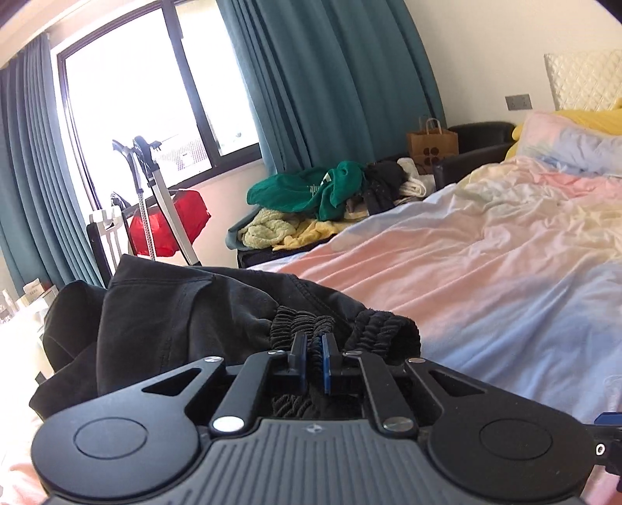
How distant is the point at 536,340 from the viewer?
18.6 cm

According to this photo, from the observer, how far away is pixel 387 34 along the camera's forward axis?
140.8cm

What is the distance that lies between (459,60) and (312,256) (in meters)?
1.840

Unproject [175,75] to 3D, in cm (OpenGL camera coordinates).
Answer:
(-90.4, 125.9, -137.9)

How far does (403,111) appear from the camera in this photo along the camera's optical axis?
5.294ft

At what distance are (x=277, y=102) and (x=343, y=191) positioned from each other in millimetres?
717

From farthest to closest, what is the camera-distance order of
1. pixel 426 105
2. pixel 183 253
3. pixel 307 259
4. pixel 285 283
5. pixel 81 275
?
pixel 426 105
pixel 81 275
pixel 183 253
pixel 307 259
pixel 285 283

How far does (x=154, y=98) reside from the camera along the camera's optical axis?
4.592 feet

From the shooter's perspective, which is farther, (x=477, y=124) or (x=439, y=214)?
(x=477, y=124)

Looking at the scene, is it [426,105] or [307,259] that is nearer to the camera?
[307,259]

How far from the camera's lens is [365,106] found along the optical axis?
1535 mm

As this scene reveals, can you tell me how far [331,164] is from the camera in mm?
1597

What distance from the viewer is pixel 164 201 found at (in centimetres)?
94.7

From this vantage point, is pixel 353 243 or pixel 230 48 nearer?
pixel 353 243

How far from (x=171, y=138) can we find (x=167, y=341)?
1772 millimetres

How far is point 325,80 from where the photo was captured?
1.432 meters

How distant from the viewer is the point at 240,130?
159.8 centimetres

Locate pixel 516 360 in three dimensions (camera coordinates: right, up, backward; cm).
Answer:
(15.6, -7.0, -17.9)

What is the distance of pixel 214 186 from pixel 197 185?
0.357 feet

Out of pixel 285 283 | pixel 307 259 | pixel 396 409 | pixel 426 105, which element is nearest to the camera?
pixel 396 409

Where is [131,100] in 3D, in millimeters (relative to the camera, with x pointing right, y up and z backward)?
(-1213, 1126, -1355)

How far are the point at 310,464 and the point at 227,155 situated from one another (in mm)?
1795

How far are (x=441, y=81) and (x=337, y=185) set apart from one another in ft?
4.193
